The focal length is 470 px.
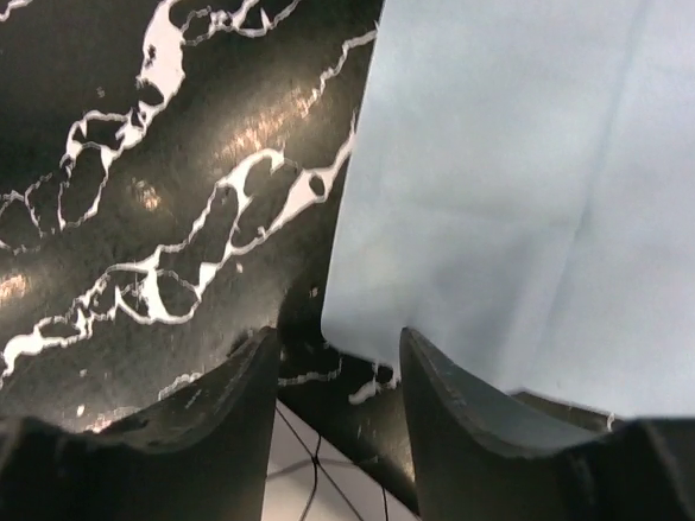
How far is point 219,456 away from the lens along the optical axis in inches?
2.97

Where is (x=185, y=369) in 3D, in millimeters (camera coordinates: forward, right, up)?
(164, -57, -39)

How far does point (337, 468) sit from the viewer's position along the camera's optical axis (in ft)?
0.512

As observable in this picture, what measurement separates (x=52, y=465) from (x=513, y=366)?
141mm

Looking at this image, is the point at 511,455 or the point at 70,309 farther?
the point at 70,309

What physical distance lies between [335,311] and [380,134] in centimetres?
5.9

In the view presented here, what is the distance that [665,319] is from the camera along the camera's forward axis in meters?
0.146

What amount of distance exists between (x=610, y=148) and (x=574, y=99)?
0.061 ft

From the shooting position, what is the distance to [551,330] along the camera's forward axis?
150mm

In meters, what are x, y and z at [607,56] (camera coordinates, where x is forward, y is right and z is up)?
(0.136, 0.076, 0.060)

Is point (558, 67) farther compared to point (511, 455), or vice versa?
point (558, 67)

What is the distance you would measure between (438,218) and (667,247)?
2.77 inches

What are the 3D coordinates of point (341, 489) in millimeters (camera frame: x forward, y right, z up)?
(149, -2, -74)

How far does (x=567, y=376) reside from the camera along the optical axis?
5.98 inches

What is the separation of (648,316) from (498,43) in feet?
0.318

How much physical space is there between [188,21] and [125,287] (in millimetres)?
90

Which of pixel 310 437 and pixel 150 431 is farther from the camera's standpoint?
pixel 310 437

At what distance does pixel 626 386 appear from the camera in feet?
0.494

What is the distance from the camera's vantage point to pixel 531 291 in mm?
149

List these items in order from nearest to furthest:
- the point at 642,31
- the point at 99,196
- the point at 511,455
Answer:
1. the point at 511,455
2. the point at 642,31
3. the point at 99,196

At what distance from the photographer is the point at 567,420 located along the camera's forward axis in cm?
15.4

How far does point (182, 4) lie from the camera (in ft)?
0.472

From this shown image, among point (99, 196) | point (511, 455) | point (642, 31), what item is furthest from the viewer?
point (99, 196)
